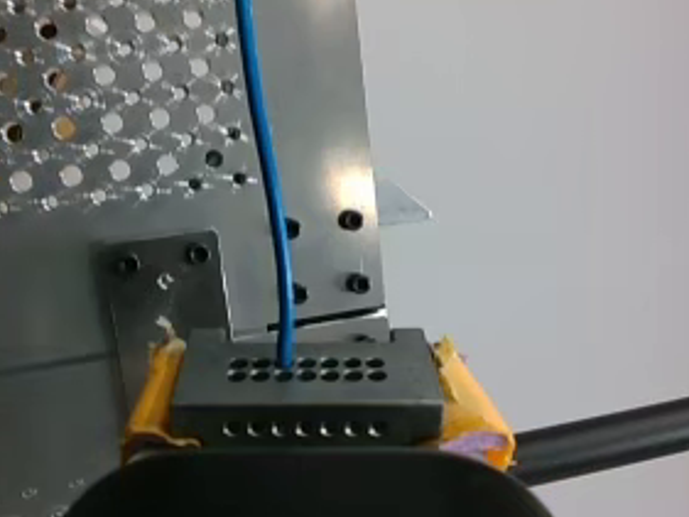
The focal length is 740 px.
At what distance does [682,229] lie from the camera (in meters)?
0.432

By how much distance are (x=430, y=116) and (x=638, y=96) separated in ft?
0.388

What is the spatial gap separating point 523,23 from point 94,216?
23.5 centimetres

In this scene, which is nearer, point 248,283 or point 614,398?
point 248,283

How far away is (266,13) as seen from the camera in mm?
320

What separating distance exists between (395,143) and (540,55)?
0.088m

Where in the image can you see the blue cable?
(263, 160)

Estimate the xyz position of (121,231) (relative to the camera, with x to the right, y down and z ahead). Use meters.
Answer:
(-0.096, -0.012, 0.312)

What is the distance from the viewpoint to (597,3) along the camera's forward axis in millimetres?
395

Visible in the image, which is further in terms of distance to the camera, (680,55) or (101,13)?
(680,55)

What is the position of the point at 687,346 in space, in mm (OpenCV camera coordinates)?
(199, 52, 447)

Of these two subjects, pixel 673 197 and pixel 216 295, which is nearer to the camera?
pixel 216 295

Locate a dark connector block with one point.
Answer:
(305, 381)

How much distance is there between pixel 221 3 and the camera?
314 mm

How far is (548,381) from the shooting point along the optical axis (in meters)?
0.426

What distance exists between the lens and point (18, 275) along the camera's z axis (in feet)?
0.994

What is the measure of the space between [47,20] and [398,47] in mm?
165

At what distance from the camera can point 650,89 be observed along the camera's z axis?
1.351ft

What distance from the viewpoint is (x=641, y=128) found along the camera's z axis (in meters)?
0.415
